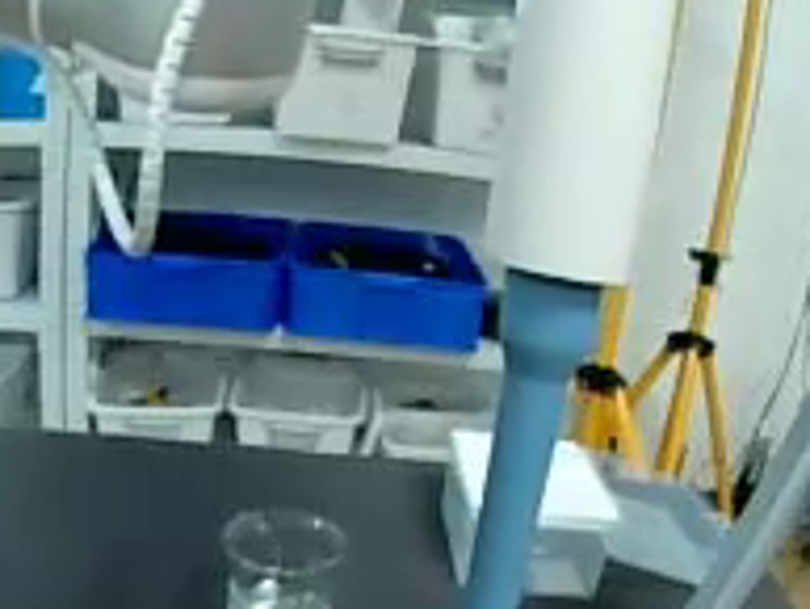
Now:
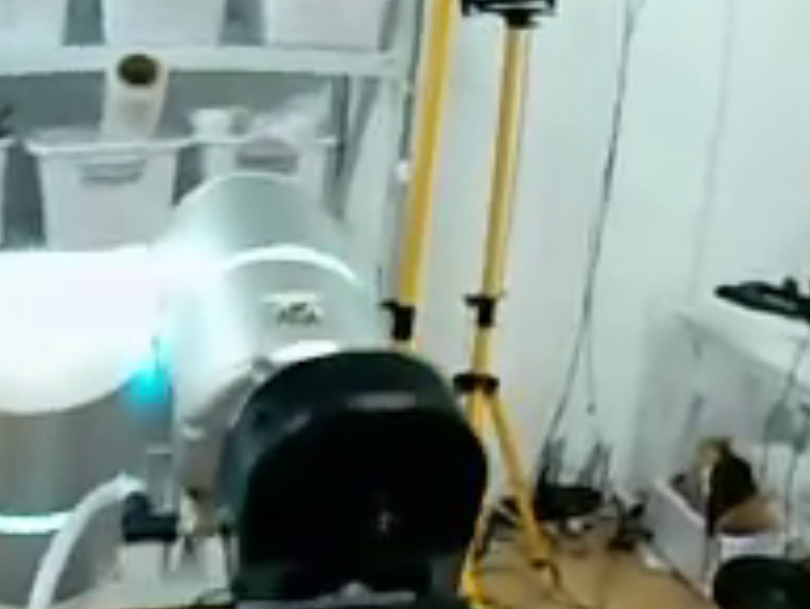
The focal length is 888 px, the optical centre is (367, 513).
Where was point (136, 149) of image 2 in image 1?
[376, 38]
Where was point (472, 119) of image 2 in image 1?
[709, 78]
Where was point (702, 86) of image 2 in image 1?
out of view
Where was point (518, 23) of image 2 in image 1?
out of view
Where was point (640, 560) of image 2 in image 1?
out of view
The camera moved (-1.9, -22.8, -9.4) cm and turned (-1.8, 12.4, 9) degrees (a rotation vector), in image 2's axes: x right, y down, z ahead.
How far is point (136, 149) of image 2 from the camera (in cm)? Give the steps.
Same point in image 1: (376, 38)
Lens distortion: too large to triangulate
Estimated depth ≈ 152.4 cm
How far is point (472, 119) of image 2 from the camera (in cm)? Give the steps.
Same point in image 1: (709, 78)
Lens distortion: too large to triangulate
Estimated depth ≈ 225.6 cm
